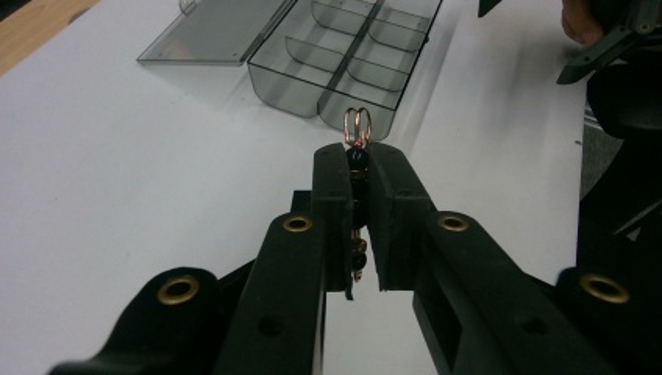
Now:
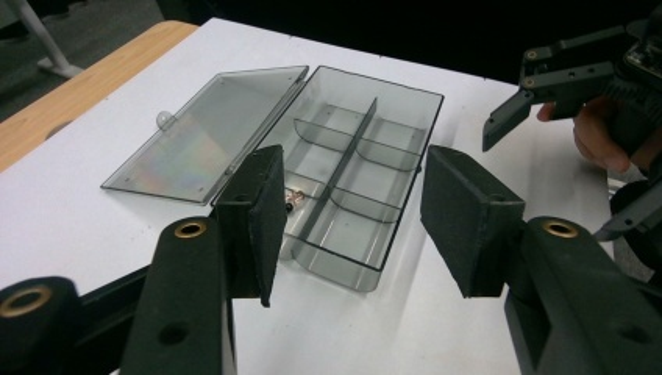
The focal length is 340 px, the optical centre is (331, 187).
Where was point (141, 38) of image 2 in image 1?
out of view
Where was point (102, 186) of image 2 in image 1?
[138, 59]
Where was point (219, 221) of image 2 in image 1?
on the gripper
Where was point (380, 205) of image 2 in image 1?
[392, 72]
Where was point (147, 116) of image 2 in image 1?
[166, 4]
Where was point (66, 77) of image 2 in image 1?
out of view
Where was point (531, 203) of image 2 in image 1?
[519, 79]
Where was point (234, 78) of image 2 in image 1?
out of view
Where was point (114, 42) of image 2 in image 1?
out of view
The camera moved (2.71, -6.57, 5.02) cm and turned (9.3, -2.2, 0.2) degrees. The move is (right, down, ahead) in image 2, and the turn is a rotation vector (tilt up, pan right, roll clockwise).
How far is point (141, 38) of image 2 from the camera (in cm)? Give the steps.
Match in image 1: out of view, so can't triangulate
Depth ≈ 48.0 cm
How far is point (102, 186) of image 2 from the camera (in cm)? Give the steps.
Match in image 1: (138, 59)
Lens distortion: small
Without the rotation = (138, 59) rotated by (-9.3, 2.2, -0.2) degrees = (163, 121)
Parallax in y = 121 − 186 = -65 px
Pixels from centre = 121 − 187 = -66 px
Depth = (focal length × move down − pixels from centre × move ahead) / parallax = (340 × (-6.57) − (-66) × 5.02) / (-65) = (-2233.8 − (-331.32)) / (-65) = -1902.48 / (-65) = 29.3 cm
